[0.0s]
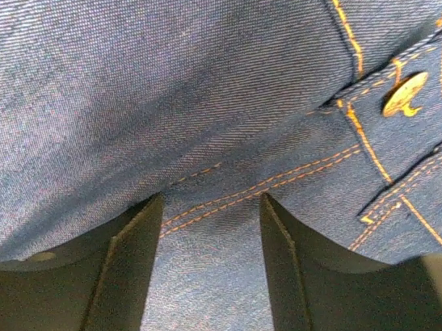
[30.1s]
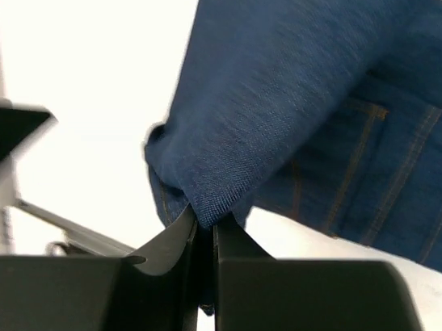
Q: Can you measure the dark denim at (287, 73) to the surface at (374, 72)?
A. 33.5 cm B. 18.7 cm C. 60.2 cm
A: B. 18.7 cm
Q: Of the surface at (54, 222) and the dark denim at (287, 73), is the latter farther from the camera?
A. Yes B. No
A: B. No
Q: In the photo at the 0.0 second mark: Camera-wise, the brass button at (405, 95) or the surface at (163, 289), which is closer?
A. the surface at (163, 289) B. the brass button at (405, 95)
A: B. the brass button at (405, 95)
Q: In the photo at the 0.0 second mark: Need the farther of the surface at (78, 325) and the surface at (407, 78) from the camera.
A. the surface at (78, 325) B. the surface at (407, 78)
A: B. the surface at (407, 78)
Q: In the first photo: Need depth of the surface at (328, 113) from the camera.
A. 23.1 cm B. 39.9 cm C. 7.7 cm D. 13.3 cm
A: D. 13.3 cm
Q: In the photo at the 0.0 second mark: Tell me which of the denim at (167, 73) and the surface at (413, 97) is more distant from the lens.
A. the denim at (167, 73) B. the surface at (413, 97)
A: B. the surface at (413, 97)
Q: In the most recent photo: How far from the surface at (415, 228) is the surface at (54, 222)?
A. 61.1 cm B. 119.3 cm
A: A. 61.1 cm
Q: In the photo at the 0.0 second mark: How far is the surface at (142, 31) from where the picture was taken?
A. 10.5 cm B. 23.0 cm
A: A. 10.5 cm
